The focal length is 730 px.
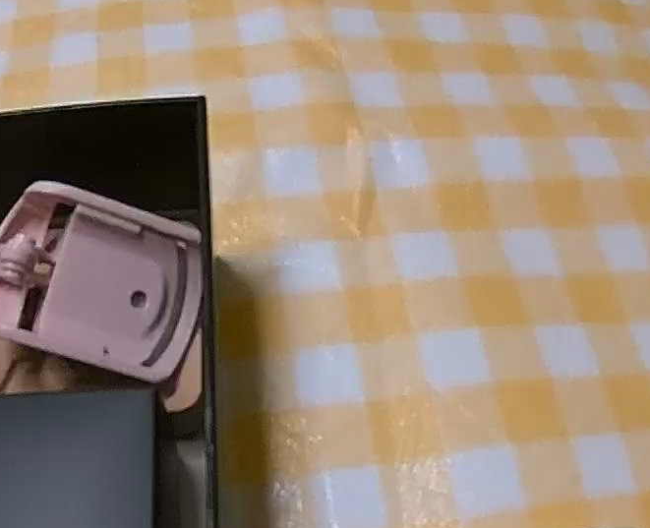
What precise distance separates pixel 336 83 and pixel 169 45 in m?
0.069

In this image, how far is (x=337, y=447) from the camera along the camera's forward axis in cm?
20.2

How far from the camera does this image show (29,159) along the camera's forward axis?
19.6 centimetres

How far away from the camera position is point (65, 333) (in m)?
0.176

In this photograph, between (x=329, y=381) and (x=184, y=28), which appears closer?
(x=329, y=381)

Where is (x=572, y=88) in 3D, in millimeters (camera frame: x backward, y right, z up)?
(-297, 105, 77)

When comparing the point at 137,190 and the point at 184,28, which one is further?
the point at 184,28

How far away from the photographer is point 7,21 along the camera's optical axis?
29.5cm

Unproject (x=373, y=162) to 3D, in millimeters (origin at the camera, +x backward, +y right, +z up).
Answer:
(-262, 17, 36)

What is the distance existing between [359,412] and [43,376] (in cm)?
8.9

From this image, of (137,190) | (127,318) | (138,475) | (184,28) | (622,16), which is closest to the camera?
(138,475)

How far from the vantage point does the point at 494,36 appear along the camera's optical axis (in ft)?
1.012

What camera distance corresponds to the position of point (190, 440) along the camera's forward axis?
19.0cm

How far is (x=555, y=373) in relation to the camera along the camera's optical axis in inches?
8.76

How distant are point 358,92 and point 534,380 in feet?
0.415

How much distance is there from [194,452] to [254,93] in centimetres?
14.3

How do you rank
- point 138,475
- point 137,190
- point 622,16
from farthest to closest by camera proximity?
point 622,16
point 137,190
point 138,475

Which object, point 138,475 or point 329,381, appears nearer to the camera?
point 138,475

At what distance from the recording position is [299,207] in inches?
9.76

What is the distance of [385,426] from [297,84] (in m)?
0.138

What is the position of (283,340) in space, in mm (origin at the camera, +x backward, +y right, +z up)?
(-220, -12, -23)

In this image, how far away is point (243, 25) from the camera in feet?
0.973

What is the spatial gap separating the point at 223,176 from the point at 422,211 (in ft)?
0.224
